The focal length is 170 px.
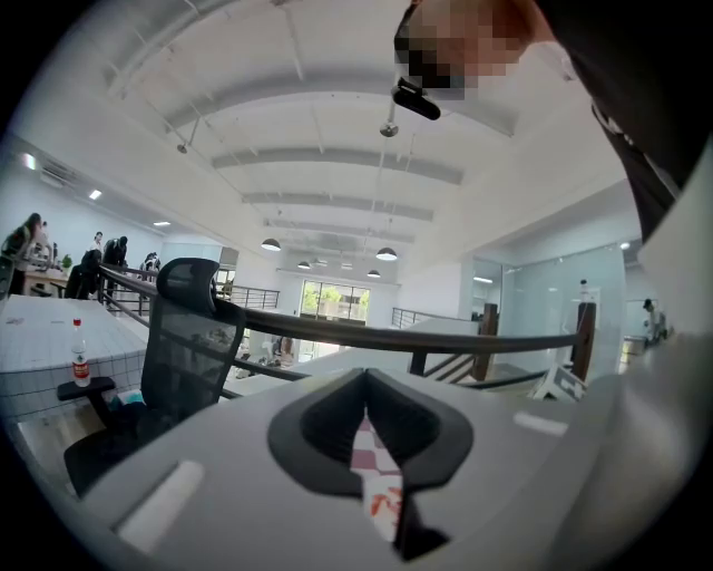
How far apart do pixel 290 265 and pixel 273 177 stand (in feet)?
10.053

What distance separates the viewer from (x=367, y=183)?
3.366m

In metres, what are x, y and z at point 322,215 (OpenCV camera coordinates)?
(-1.106, -2.020, 4.662)

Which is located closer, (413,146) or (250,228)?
(413,146)

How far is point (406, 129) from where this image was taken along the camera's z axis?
202.0 centimetres

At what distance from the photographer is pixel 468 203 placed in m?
2.764

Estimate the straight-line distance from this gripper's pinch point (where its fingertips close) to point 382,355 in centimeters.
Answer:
192.2

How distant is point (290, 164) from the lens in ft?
9.424

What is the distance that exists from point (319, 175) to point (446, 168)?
2621mm

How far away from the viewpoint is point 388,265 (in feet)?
18.922

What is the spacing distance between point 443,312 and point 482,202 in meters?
2.420

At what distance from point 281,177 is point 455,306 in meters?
4.785

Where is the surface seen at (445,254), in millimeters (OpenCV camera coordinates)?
(1962, -694, 3637)

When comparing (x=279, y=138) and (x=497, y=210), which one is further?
(x=279, y=138)

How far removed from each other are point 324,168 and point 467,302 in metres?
4.040

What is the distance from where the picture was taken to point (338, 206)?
4.006 metres

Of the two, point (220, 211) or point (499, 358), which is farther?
point (220, 211)

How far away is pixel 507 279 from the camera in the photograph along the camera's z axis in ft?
10.775

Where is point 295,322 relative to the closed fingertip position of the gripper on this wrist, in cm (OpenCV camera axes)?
(-24.1, 8.4, 46.8)

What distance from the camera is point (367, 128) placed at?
6.924 feet

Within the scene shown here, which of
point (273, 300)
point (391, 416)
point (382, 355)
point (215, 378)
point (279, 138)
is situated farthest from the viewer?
point (273, 300)

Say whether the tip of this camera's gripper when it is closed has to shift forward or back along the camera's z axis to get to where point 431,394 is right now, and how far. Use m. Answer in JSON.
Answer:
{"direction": "back", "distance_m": 0.048}

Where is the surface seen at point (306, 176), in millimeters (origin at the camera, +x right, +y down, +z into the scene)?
(-1180, -2389, 3262)

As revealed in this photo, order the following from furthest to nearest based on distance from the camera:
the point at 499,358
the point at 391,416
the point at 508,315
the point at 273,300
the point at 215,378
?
the point at 273,300 → the point at 508,315 → the point at 499,358 → the point at 215,378 → the point at 391,416

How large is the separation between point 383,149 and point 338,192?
84.60 inches

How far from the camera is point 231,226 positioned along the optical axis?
375.8 cm

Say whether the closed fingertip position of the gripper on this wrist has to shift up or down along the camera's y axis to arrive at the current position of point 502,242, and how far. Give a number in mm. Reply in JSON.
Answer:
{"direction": "up", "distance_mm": 723}
